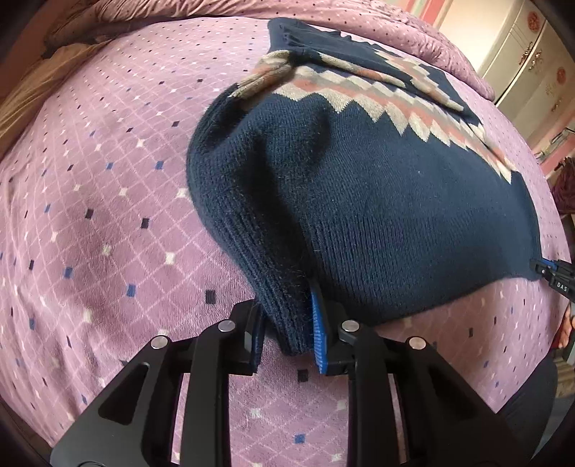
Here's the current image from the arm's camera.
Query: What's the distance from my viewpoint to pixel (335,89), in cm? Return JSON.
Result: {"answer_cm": 21.2}
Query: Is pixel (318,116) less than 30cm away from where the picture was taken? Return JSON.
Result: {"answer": true}
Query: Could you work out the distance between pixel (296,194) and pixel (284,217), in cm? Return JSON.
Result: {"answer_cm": 1.9}
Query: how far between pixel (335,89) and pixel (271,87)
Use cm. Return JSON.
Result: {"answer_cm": 7.7}
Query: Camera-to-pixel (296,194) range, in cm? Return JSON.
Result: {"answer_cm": 13.1}
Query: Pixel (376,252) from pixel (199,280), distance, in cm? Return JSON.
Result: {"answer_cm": 11.0}
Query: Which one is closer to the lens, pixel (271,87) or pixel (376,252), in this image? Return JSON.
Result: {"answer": "pixel (376,252)"}
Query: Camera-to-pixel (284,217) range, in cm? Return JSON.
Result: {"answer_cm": 12.1}
